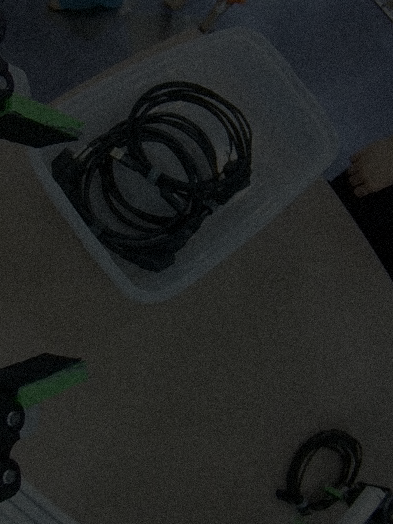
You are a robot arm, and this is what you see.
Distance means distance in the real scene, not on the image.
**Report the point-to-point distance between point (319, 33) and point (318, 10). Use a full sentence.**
Point (318, 10) lies at a distance from point (319, 33) of about 24.2 cm.

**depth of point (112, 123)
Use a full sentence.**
From the look of it, point (112, 123) is 42.8 cm from the camera.

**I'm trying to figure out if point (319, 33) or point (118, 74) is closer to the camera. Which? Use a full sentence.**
Of the two, point (319, 33) and point (118, 74), the one nearest the camera is point (118, 74).

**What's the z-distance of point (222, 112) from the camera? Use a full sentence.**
Looking through the camera, point (222, 112) is about 44.7 cm away.

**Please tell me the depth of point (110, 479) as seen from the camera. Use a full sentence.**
From where the picture was taken, point (110, 479) is about 40.6 cm away.

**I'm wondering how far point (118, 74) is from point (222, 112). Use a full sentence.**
From point (222, 112) to point (118, 74) it is 15.2 cm.

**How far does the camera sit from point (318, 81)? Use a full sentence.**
Point (318, 81) sits 182.1 cm from the camera.

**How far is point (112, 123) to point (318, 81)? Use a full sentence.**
The segment joining point (112, 123) and point (318, 81) has a length of 177.9 cm.

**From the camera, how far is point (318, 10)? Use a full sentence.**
Point (318, 10) has a depth from the camera of 194.4 cm.

